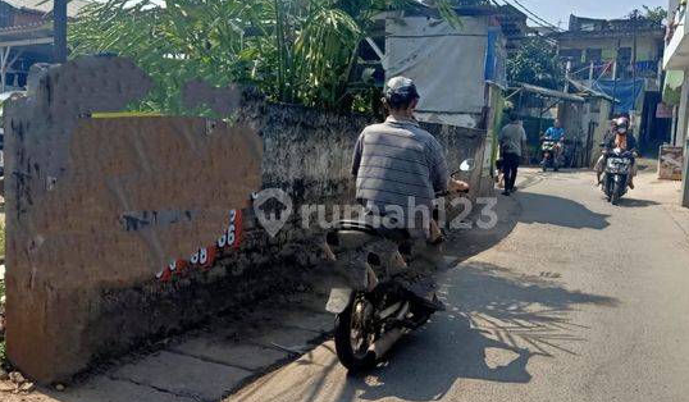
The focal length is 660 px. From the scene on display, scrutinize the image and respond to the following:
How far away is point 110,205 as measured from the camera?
13.3 feet

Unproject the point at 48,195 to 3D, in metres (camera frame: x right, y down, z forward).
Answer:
(-1.62, -0.03, 3.67)

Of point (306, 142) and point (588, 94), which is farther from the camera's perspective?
point (588, 94)

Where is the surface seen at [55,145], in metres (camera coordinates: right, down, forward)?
(-1.58, -0.31, 3.69)

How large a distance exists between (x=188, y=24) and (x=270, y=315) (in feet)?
8.43

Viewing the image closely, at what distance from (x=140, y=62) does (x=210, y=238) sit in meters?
1.44

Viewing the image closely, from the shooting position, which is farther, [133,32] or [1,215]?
[1,215]

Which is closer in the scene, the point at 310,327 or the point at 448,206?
the point at 310,327

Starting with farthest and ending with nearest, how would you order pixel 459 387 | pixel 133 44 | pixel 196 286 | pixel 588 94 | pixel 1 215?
pixel 588 94 → pixel 1 215 → pixel 133 44 → pixel 196 286 → pixel 459 387

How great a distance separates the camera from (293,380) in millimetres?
3942

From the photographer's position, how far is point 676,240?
30.0 ft

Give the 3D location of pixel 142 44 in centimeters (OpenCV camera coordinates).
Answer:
(-167, -130, 555)

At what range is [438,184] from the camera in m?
4.38

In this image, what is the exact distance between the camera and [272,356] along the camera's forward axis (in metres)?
4.33

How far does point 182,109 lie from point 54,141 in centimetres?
110

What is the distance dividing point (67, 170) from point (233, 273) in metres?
1.66

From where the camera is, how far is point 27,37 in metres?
23.1

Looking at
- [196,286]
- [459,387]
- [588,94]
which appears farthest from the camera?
[588,94]

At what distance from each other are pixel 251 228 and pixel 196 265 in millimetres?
716

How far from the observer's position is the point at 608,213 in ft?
37.7

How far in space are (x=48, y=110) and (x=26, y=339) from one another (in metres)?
1.25

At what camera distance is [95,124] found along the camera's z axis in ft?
12.9

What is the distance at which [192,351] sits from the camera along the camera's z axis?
14.0 ft
